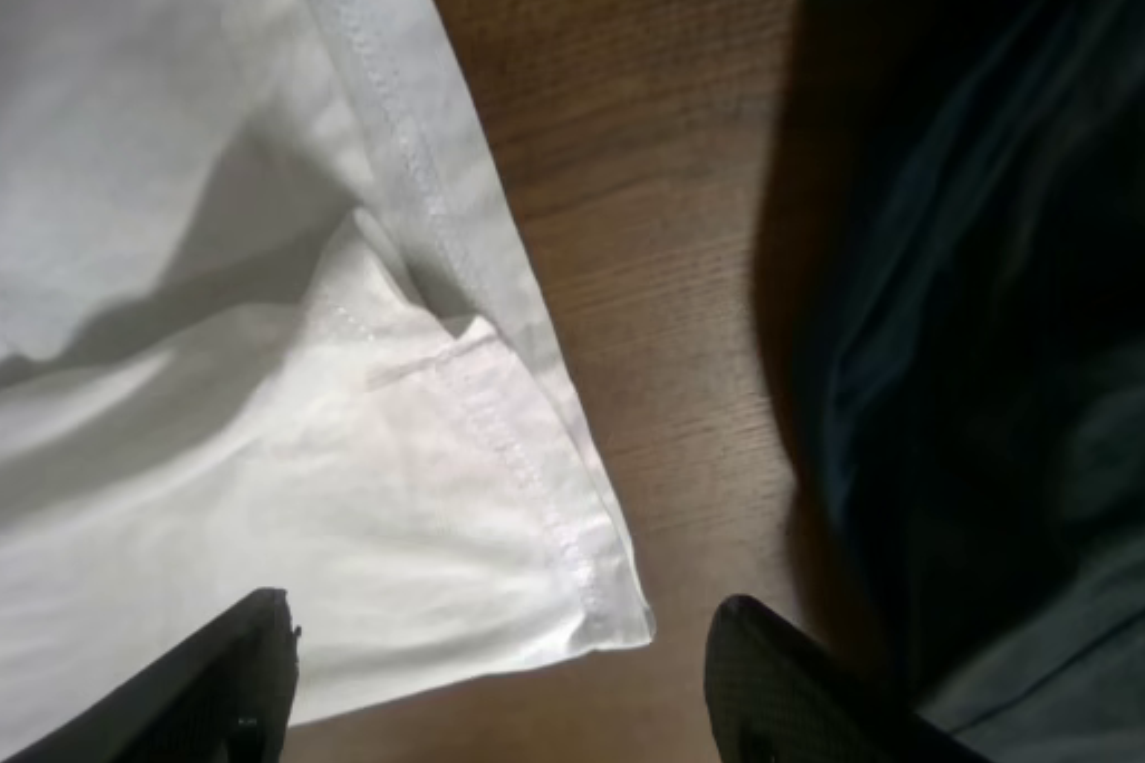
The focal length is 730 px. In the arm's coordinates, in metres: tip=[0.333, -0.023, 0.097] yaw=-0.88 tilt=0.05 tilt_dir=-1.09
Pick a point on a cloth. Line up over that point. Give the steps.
Cloth: at (132, 422)
Where the gripper would land: (481, 323)
Error right in the image ≈ -0.099 m
Error up in the image ≈ -0.030 m
Image right, in the arm's axes = (cos(yaw), sin(yaw)) = (cos(-0.88), sin(-0.88)) = (0.637, -0.771)
Image up, in the arm's axes = (-sin(yaw), cos(yaw)) = (0.771, 0.637)
Move = error right * image right + error up * image up = -0.099 * (0.637, -0.771) + (-0.030) * (0.771, 0.637) = (-0.086, 0.057) m
New position = tip + move = (0.333, -0.023) + (-0.086, 0.057) = (0.247, 0.034) m
Distance to move = sqrt((-0.086)^2 + 0.057^2) = 0.103 m
Already lined up (within 0.02 m)? 0.103 >= 0.02, so no
